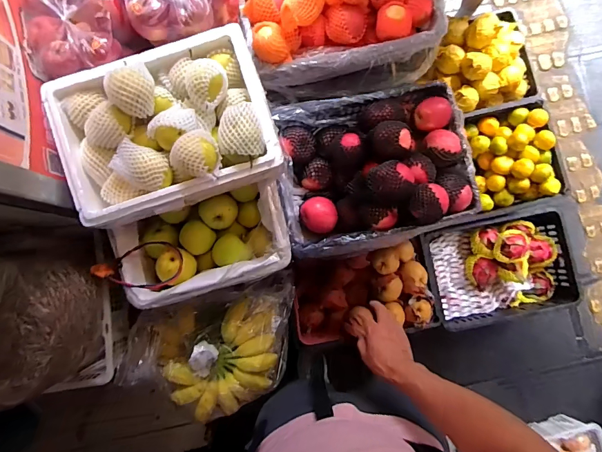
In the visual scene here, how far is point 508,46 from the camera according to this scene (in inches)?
50.48

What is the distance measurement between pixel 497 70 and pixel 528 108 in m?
0.167

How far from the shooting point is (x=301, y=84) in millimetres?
1008

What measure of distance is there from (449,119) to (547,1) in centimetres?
120.5

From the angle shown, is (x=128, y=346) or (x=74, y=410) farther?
(x=74, y=410)

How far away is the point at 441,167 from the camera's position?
97.9cm

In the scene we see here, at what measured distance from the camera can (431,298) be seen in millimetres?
1233

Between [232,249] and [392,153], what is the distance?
431 millimetres

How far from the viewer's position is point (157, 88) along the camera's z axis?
739 mm

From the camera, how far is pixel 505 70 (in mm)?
1287

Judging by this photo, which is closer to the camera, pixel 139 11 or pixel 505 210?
pixel 139 11

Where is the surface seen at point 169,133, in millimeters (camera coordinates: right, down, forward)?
(-242, -170, 716)

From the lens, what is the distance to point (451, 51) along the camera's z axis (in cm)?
127.4

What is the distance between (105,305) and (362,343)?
1.827 ft

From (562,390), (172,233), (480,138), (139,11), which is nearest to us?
(139,11)

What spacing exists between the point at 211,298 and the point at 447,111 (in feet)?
2.399

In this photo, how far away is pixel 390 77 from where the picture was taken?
3.513ft

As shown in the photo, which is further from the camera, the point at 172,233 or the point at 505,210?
the point at 505,210

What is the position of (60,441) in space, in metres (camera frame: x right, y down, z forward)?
(-0.842, 0.756, 1.367)

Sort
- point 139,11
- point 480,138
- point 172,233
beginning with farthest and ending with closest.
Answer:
point 480,138, point 172,233, point 139,11

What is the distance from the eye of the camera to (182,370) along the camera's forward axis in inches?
35.24

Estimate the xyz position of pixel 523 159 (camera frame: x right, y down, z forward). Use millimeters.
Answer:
(722, -216, 1240)

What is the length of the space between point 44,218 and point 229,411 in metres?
0.597
